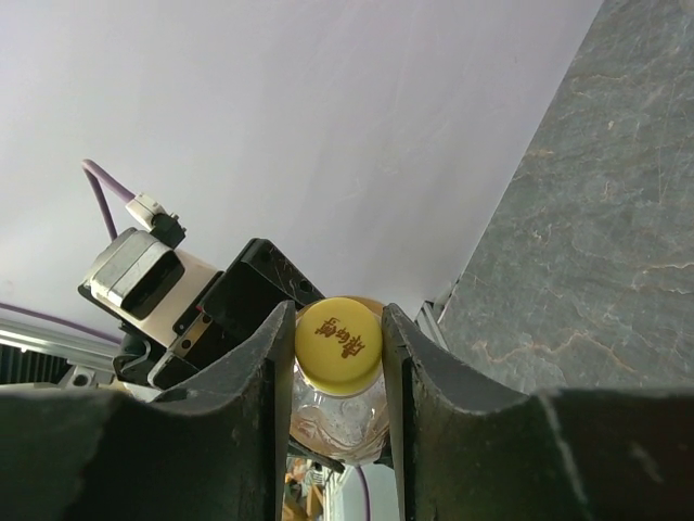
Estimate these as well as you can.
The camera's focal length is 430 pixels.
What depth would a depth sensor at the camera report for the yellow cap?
around 13.2 centimetres
